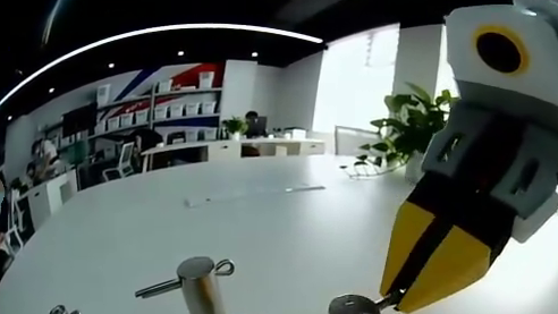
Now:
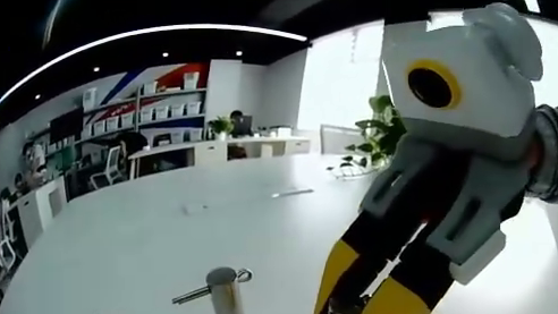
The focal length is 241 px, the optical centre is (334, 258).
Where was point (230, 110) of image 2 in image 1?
[245, 111]
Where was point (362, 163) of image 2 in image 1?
[377, 163]
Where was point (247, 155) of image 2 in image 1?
[261, 155]
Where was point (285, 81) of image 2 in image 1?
[300, 83]
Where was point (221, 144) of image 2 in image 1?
[235, 144]
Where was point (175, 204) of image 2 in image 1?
[179, 197]
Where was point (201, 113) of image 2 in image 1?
[216, 113]
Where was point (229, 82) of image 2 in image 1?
[245, 82]
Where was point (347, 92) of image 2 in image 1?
[362, 94]
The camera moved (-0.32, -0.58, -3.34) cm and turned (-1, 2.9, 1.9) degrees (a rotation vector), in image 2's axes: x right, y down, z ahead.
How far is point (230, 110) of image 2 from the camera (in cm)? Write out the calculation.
Same point in image 1: (245, 111)
Lens distortion: too large to triangulate
Estimated depth ≈ 414.9 cm
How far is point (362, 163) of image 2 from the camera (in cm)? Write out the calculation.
Same point in image 1: (377, 163)
Lens distortion: too large to triangulate
Estimated depth ≈ 66.9 cm
